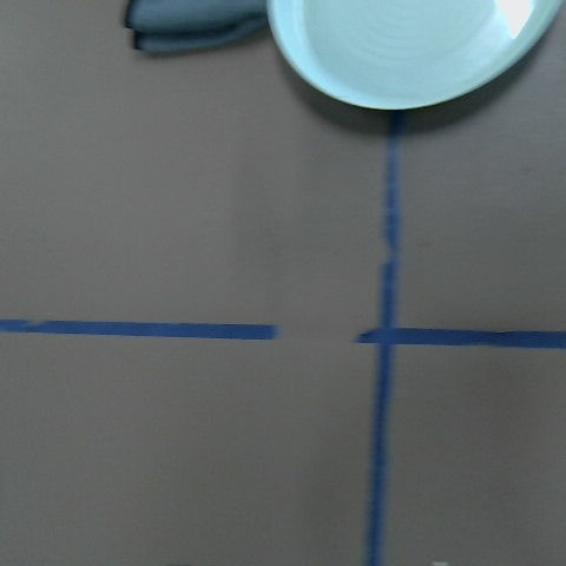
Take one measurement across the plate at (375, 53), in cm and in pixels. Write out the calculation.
Real span ≈ 14.9 cm
Edge pixels: (283, 54), (522, 54)
Span in pixels = 522 - 283 = 239 px
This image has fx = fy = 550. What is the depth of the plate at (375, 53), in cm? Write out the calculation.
Distance = focal length · real span / span in pixels = 550 · 14.9 / 239 = 34.3 cm
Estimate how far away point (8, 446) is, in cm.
36.9
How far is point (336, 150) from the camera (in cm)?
35.5
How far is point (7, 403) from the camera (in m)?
0.371
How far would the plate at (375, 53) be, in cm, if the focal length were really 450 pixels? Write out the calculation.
Distance = focal length · real span / span in pixels = 450 · 14.9 / 239 = 28.1 cm
